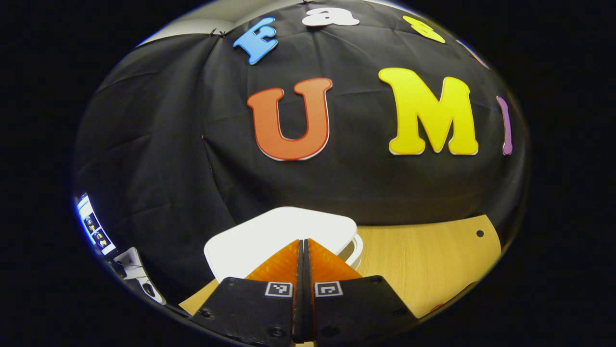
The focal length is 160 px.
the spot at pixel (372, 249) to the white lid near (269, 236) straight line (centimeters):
37.9
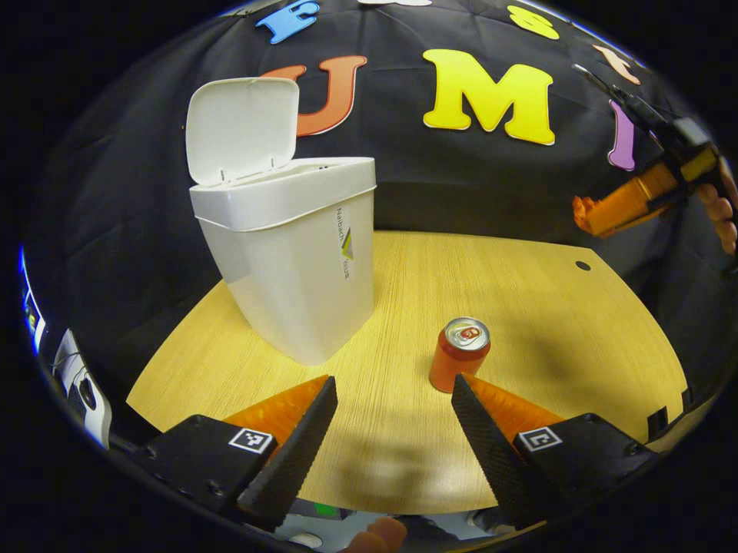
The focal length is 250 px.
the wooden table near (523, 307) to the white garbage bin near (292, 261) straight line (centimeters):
40.9
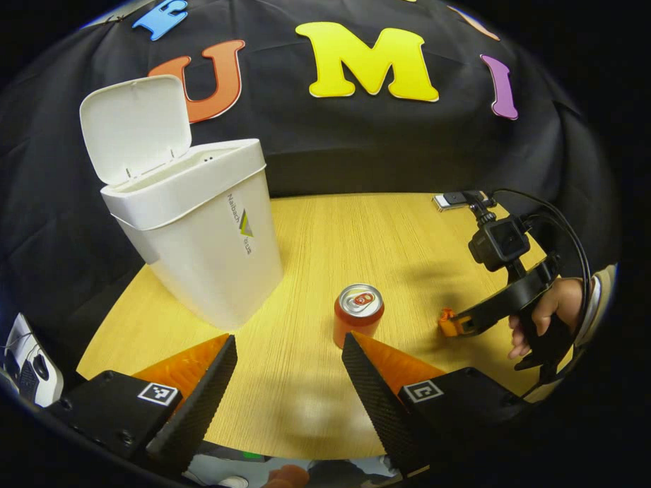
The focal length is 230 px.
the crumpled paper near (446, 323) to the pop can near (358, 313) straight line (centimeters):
17.1
